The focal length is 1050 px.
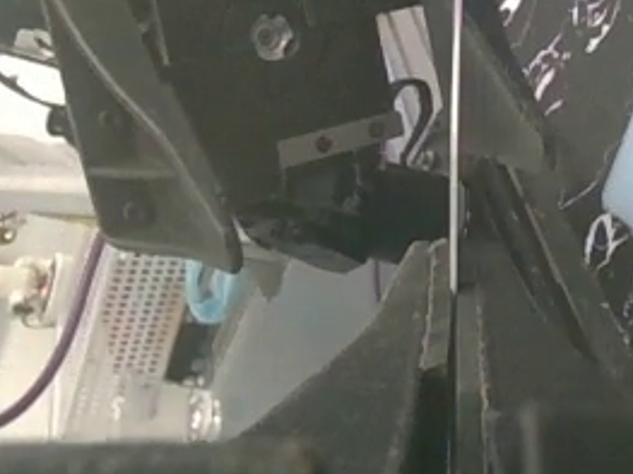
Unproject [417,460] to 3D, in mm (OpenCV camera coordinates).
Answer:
(7, 15, 72)

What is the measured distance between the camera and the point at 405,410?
85mm

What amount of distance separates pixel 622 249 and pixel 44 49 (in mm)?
278

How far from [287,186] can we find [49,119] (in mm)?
171

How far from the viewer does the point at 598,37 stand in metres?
0.56

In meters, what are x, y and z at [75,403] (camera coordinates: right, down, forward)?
(-0.252, 0.175, 1.200)

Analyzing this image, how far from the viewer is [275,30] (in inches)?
13.83

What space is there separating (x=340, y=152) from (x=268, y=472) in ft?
1.09

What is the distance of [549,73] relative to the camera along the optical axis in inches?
23.64

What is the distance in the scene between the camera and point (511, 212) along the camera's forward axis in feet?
1.96

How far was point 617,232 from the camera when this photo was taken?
506 mm

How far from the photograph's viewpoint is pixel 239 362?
107.5cm

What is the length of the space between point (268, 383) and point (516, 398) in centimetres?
89.8

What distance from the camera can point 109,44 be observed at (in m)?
0.30

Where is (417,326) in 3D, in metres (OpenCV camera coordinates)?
(0.011, 0.009, 0.107)

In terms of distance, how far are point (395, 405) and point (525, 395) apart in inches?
0.42

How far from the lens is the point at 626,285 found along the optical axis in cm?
49.0
